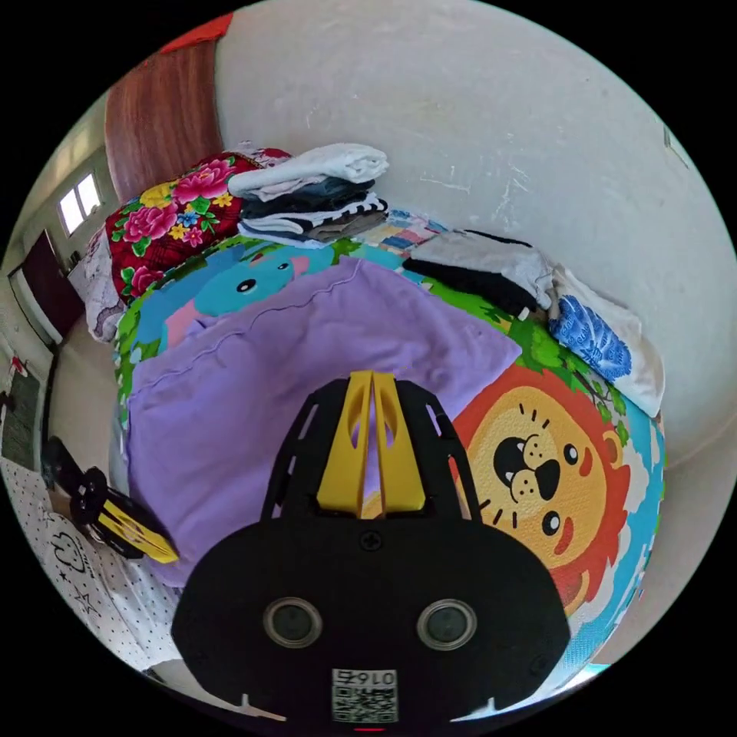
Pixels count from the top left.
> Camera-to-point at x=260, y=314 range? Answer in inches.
Looks like 12.0 inches.
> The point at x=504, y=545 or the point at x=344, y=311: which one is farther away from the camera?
My answer is the point at x=344, y=311.
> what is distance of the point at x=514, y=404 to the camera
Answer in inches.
About 10.0 inches from the camera.
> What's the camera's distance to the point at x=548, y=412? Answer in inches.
It's 9.6 inches away.
